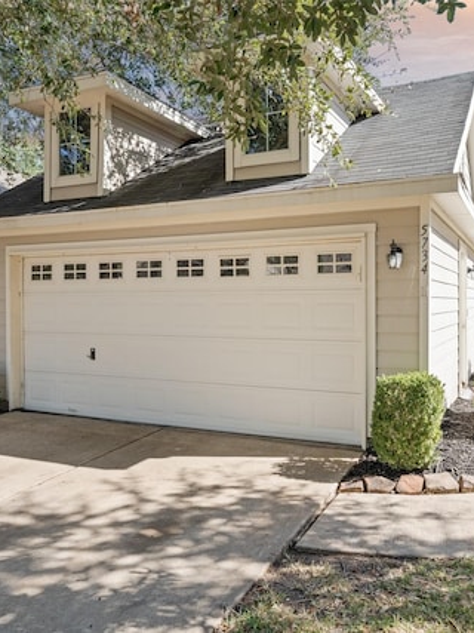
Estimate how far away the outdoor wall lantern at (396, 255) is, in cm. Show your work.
Edge pixels: (395, 241), (394, 270)
Physical size ≈ 29.9 cm
Size in the image = sqrt((395 - 394)^2 + (270 - 241)^2) = 29 px
Focal length ≈ 510 px
Distance from the camera = focal length * physical size / size in the image = 510 * 29.9 / 29 = 525.8 cm
